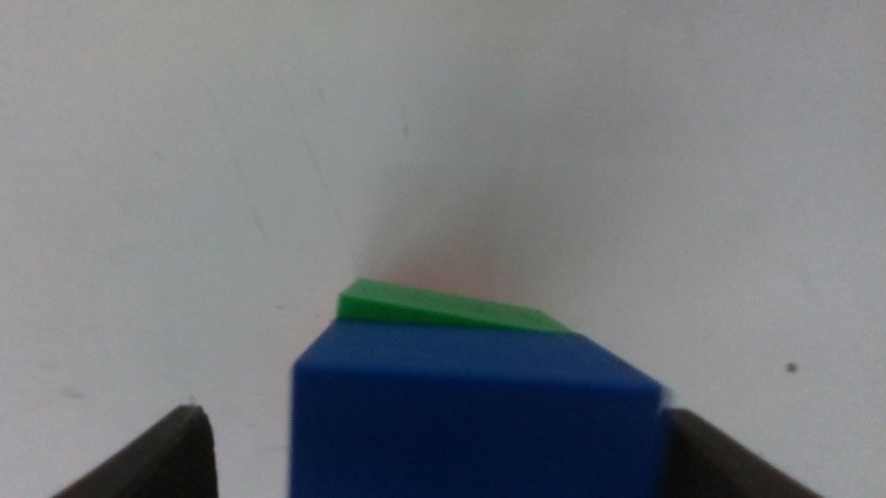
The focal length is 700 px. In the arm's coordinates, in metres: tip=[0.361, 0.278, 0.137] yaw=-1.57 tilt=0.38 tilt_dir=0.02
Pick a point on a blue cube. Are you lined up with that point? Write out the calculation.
Blue cube: at (474, 453)
Spot straight below the gripper: (419, 461)
Offset right in the image ≈ 0.010 m
Offset up in the image ≈ 0.001 m
Image right, in the arm's axes = (cos(yaw), sin(yaw)) = (cos(-1.57), sin(-1.57)) = (0.001, -1.000)
Image up, in the arm's axes = (-sin(yaw), cos(yaw)) = (1.000, 0.001)
Move = offset right × image right + offset up × image up = 0.010 × (0.001, -1.000) + 0.001 × (1.000, 0.001) = (0.001, -0.010) m
New position = tip + move = (0.361, 0.278) + (0.001, -0.010) = (0.362, 0.268) m
Length of the move = √(0.001² + (-0.010)²) = 0.010 m
Lined up (within 0.02 m)? 0.010 < 0.02, so yes
